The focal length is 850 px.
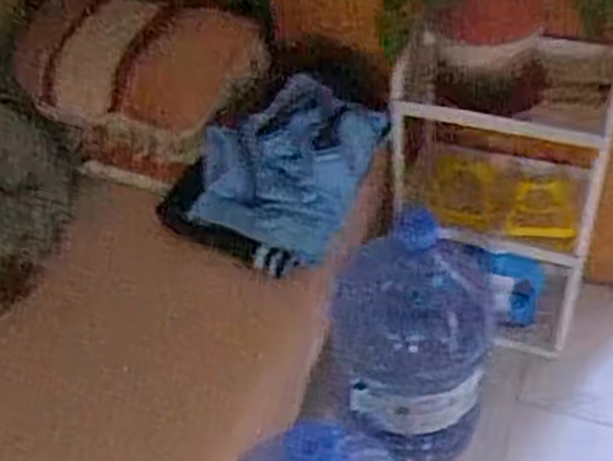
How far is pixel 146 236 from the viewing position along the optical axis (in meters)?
1.28

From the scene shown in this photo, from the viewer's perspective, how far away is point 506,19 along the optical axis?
123.4 centimetres

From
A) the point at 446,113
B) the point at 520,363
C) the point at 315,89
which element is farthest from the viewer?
the point at 520,363

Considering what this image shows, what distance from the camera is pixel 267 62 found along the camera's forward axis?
1.32 meters

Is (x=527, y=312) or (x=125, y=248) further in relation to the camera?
(x=527, y=312)

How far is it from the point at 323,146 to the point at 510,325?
0.52 meters

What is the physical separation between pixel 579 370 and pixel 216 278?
2.098 feet

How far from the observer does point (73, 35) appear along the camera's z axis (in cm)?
135.0

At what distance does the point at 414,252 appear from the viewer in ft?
4.40

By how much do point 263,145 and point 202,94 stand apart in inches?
6.00

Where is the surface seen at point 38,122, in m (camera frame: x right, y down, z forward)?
(-0.390, -0.157, 1.253)

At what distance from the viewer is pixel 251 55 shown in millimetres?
1304

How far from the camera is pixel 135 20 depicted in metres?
1.37

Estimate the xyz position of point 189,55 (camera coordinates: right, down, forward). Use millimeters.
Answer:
(-176, -264, 1299)

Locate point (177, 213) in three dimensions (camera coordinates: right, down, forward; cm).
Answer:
(-18.3, -2.4, 121.1)

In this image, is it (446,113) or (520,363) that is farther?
(520,363)

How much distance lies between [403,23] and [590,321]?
0.65 metres

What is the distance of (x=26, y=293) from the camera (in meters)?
1.24

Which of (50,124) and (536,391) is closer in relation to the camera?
(50,124)

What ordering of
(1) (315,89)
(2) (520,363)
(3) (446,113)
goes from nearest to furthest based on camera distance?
(3) (446,113) → (1) (315,89) → (2) (520,363)

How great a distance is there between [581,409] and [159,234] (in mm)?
752

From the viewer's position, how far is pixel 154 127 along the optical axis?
121.3 cm

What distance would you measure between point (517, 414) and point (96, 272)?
2.351ft
